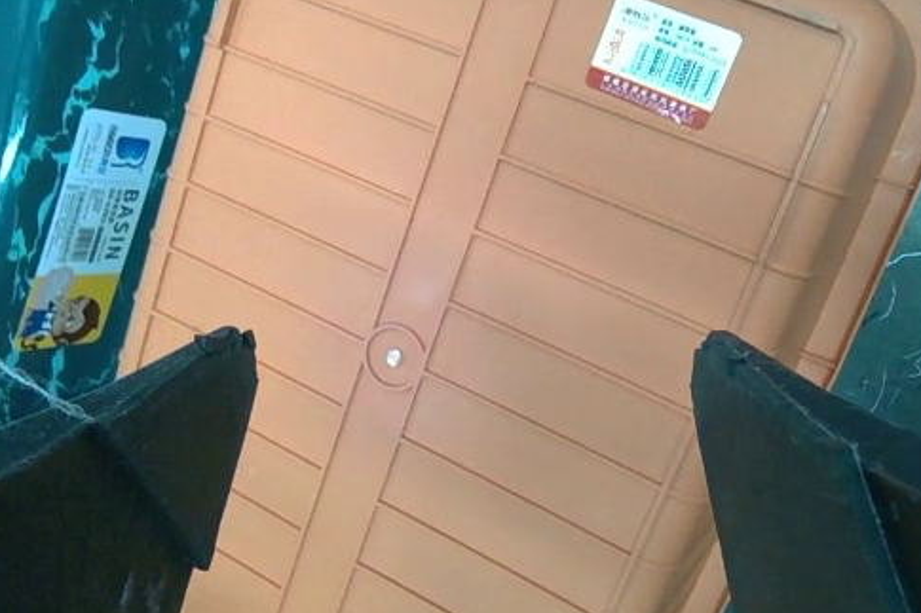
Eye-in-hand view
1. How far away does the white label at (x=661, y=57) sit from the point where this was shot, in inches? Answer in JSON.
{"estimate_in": 9.5}
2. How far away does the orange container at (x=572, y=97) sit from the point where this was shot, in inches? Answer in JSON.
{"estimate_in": 9.9}
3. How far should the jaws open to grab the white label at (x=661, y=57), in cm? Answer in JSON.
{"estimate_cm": 3.9}
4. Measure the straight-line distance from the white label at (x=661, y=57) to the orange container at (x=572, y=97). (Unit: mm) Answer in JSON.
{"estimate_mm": 29}
